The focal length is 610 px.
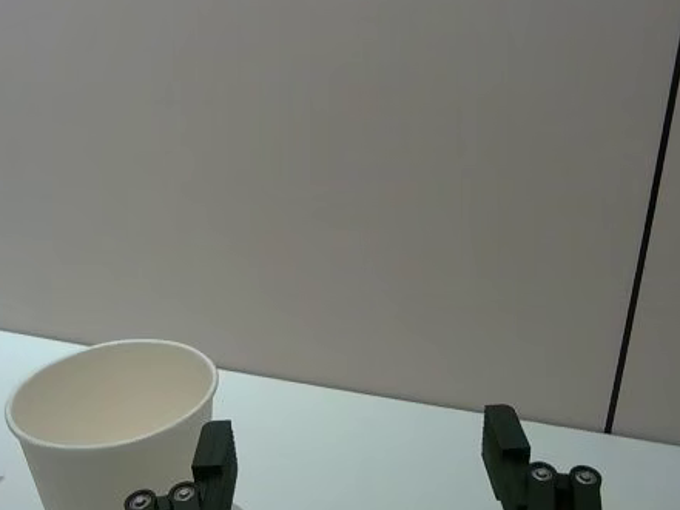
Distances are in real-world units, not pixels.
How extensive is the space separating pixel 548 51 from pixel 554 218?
3.97 inches

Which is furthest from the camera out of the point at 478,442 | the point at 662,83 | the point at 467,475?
the point at 478,442

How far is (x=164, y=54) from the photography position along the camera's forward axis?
0.418m

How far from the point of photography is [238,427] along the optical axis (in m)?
0.431

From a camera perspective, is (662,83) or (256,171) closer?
(662,83)

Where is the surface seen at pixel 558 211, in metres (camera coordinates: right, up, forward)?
(0.137, 0.027, 0.378)

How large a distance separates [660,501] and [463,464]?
11.9 centimetres

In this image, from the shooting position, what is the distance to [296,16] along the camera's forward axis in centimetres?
38.2

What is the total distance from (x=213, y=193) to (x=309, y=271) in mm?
91

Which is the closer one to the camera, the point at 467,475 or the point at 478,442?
the point at 467,475

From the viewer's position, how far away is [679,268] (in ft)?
1.208

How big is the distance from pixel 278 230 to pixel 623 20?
255mm

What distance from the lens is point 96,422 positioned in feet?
0.987

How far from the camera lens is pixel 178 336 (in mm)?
504

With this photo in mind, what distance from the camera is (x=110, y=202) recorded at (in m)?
0.475

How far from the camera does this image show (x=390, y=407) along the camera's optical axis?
0.451 m

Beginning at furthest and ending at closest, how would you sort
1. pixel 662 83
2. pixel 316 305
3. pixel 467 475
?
pixel 316 305, pixel 467 475, pixel 662 83

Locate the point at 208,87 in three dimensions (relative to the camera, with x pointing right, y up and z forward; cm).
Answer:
(-9.0, 11.5, 41.7)

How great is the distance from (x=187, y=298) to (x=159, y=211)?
0.073 meters

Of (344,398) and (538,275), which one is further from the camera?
(344,398)

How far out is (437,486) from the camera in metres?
0.377

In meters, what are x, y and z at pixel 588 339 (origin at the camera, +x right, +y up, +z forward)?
(0.166, -0.057, 0.402)
